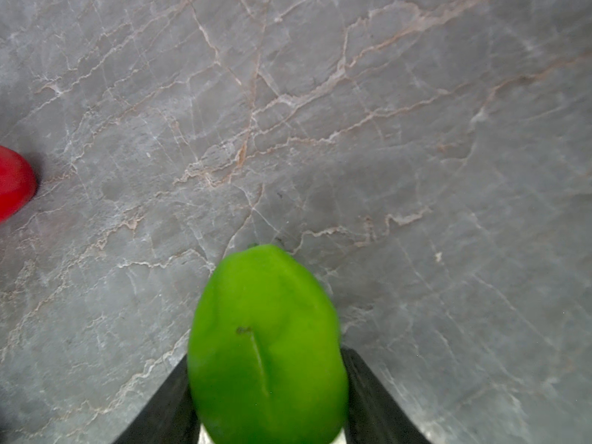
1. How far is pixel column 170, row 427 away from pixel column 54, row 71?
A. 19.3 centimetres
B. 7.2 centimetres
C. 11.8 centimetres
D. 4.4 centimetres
A
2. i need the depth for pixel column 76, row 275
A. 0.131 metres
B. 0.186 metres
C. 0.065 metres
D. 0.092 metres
A
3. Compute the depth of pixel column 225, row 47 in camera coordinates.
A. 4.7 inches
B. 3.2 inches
A
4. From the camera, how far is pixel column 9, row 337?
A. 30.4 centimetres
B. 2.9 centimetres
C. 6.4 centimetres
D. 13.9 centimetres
D
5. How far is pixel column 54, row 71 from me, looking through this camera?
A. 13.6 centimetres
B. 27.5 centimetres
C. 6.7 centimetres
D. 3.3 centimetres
A
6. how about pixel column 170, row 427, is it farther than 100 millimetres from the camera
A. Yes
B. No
B
